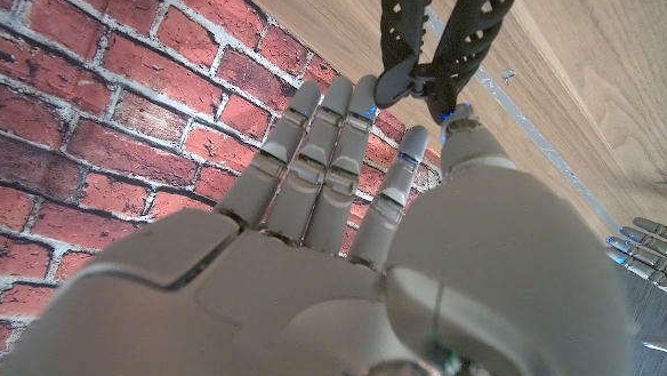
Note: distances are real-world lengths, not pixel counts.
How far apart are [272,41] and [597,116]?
1.659 ft

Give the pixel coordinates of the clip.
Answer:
(461, 26)

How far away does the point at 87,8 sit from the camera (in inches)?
15.59

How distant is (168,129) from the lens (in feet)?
1.502

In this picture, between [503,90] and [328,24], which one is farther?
[328,24]

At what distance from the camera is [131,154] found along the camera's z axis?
443 millimetres

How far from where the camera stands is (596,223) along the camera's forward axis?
1.940 ft

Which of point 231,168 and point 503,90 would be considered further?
point 231,168

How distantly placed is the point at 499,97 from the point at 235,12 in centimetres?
44.6

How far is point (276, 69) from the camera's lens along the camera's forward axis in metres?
0.514

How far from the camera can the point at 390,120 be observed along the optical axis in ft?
2.008

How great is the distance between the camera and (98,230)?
0.455 meters

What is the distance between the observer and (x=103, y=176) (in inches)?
17.13

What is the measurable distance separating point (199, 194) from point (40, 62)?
28.0 cm

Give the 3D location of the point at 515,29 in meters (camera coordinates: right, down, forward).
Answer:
(0.178, -0.143, 0.247)

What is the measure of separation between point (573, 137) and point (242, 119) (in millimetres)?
547

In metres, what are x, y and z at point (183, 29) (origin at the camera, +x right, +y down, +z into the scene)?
(-0.249, -0.244, 0.428)

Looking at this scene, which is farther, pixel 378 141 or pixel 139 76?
pixel 378 141
